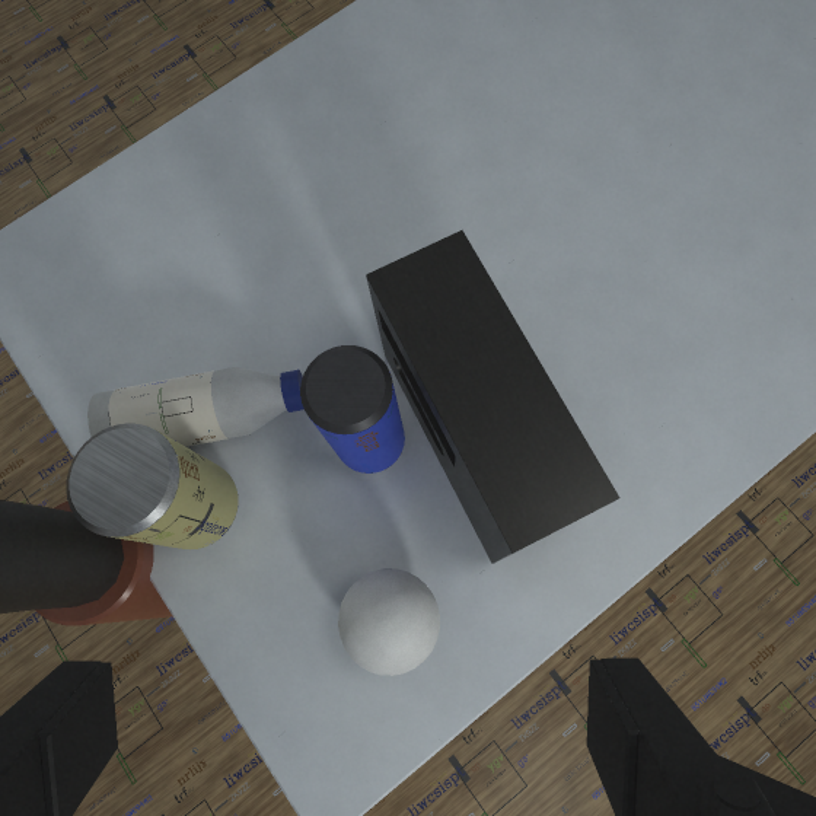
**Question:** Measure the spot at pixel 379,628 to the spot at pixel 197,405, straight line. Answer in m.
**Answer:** 0.197

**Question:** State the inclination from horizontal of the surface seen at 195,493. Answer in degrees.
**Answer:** 90

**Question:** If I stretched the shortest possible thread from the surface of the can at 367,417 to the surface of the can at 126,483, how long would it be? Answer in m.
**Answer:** 0.079

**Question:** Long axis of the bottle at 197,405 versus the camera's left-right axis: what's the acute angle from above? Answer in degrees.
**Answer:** 10

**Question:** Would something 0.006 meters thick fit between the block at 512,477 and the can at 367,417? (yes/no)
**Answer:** Yes

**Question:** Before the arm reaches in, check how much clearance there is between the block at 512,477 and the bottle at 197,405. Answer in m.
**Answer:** 0.064

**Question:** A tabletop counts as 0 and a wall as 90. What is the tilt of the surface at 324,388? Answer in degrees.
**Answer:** 0

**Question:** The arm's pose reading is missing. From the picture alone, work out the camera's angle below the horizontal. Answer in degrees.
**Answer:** 74

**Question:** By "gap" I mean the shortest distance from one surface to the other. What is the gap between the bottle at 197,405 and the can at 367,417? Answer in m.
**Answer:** 0.022

